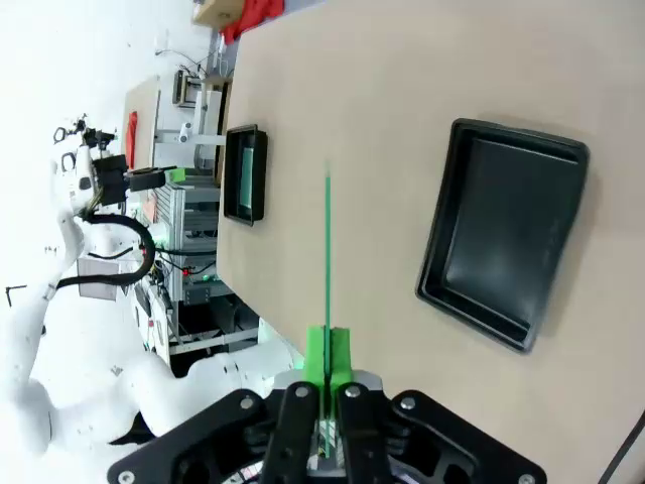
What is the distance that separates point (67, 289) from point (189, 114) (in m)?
1.880

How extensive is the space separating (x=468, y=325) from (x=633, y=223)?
186mm

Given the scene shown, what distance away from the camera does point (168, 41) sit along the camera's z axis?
2611 mm

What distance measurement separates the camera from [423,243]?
0.401m

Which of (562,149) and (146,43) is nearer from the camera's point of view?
(562,149)

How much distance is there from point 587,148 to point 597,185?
0.039m

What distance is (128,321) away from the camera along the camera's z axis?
9.443ft

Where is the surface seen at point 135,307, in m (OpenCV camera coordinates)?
(-1.397, 0.422, 2.427)

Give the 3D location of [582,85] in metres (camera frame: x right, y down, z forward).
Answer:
(0.233, -0.148, 0.238)

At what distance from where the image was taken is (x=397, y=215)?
42.8 cm

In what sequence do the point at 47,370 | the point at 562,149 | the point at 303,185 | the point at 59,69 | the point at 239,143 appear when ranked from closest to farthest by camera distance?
the point at 562,149 → the point at 303,185 → the point at 239,143 → the point at 59,69 → the point at 47,370

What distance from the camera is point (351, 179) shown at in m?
0.484

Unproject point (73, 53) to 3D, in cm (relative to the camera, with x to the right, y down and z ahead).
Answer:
(-206.6, -162.8, 214.3)

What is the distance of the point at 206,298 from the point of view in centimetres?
196.0

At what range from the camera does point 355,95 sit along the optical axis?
1.527 ft

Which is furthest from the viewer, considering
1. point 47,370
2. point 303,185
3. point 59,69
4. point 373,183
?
point 47,370

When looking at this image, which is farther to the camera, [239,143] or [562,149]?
[239,143]

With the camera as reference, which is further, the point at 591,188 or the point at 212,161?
the point at 212,161

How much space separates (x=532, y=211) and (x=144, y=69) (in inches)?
128.37

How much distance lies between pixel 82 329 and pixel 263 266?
2.858 m

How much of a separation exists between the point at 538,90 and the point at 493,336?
23.8 centimetres

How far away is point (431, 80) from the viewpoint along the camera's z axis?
1.208 feet

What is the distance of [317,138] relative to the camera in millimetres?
535
